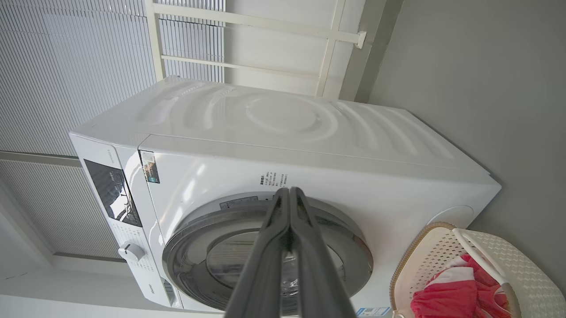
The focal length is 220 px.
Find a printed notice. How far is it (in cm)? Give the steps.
Location: (274, 179)
Edges: (260, 177), (286, 181)
Span in the image = √((286 − 260)² + (181 − 177)²) = 26 px
Actual span ≈ 4.3 cm
Distance = focal length × actual span / span in the image = 220 × 4.3 / 26 = 36.4 cm
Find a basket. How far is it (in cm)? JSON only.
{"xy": [443, 242], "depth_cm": 42.9}
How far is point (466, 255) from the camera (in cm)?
41.8
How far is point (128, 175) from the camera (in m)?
0.358
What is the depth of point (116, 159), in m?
0.342
